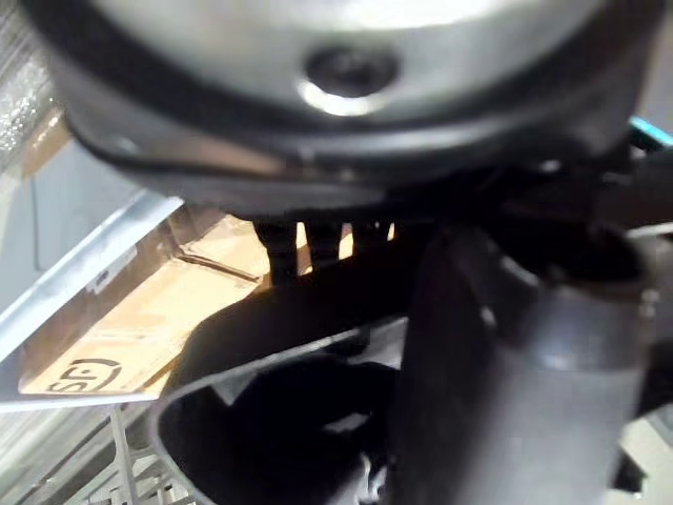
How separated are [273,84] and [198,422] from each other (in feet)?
0.363

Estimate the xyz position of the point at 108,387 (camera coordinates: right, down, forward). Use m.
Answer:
(-0.319, 0.154, 0.413)

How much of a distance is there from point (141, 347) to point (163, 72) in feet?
1.405

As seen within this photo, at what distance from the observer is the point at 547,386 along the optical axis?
0.151 ft

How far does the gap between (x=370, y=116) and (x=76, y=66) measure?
4.3 centimetres

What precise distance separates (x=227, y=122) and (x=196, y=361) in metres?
0.063

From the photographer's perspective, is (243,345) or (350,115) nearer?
(350,115)

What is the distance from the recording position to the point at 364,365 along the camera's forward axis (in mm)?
135

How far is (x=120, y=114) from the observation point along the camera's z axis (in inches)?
1.92

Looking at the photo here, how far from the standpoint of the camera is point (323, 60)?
0.141 feet

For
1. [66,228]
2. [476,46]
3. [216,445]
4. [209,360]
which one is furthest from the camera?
[66,228]

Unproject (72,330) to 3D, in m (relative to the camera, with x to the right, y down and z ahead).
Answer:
(-0.301, 0.065, 0.337)

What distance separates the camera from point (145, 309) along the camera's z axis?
1.126 feet

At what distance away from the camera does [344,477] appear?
10.8cm

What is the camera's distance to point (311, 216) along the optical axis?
0.231ft

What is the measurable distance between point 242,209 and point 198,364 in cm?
4.3

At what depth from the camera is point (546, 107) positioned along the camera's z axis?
0.152 ft

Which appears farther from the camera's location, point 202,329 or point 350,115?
point 202,329

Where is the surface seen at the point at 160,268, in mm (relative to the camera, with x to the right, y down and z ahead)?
(-191, -2, 316)

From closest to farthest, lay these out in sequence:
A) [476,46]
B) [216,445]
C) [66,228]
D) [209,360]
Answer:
[476,46]
[209,360]
[216,445]
[66,228]

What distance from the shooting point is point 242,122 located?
0.157 feet

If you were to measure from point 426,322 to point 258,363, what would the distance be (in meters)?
0.044
